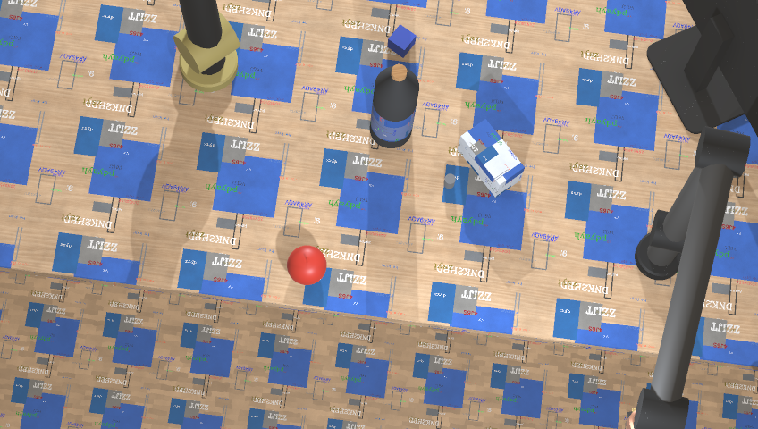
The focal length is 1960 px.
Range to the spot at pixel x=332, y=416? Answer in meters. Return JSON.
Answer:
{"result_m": 4.69}
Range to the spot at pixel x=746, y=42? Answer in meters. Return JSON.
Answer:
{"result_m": 3.81}
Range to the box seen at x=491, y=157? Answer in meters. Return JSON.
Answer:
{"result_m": 3.97}
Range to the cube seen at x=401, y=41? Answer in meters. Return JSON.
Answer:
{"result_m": 4.08}
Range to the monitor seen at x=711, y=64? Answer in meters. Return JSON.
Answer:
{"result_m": 3.97}
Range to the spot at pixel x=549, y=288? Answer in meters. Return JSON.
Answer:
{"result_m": 3.97}
